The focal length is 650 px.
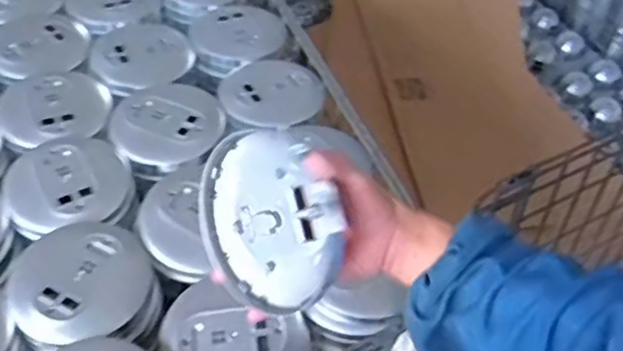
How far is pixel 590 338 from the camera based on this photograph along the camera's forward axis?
0.415 m

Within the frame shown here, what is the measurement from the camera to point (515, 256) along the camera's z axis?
45.5 cm

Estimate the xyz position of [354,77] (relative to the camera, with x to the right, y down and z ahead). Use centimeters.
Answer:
(8.8, -20.2, 134.8)

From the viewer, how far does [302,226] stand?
0.470m

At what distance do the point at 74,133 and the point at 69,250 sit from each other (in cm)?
18.3

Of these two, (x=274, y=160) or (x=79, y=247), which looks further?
(x=79, y=247)

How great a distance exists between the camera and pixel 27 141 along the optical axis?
2.600ft

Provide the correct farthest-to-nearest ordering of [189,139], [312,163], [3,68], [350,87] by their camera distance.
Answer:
1. [350,87]
2. [3,68]
3. [189,139]
4. [312,163]

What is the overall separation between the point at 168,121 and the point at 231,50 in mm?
168

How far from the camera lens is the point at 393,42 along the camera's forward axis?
1.507 meters

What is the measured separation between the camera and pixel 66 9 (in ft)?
3.105

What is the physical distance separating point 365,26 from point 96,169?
0.897m

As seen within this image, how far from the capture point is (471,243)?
45.4cm

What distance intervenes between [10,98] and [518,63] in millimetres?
1133

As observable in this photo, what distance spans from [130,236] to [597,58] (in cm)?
151.7

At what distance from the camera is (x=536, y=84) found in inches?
59.12

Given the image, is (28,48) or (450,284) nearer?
(450,284)

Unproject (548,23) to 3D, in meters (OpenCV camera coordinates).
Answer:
(0.652, -0.419, 1.795)

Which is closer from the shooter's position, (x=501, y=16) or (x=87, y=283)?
(x=87, y=283)

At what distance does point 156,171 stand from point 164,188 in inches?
2.42

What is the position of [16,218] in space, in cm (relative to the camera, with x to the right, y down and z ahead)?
(-32.0, 4.6, 70.7)

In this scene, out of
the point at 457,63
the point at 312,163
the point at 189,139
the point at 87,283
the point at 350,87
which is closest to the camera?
the point at 312,163

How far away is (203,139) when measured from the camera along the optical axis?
2.619ft
